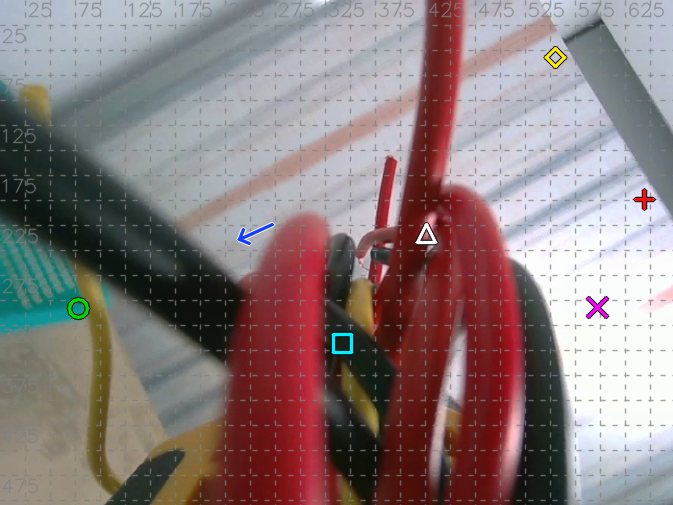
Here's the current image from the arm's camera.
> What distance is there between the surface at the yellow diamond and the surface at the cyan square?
~87 cm
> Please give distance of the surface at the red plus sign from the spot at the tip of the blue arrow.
I get 73 cm.
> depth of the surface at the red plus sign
Its depth is about 72 cm.
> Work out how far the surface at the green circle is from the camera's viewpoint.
Depth: 46 cm.
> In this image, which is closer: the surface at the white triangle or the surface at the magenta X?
The closer one is the surface at the white triangle.
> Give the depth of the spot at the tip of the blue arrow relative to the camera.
Close to 75 cm.
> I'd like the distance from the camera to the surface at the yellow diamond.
The surface at the yellow diamond sits about 74 cm away.
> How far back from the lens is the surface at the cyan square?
The surface at the cyan square sits about 7 cm away.
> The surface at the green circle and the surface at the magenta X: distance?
Estimated: 80 cm.
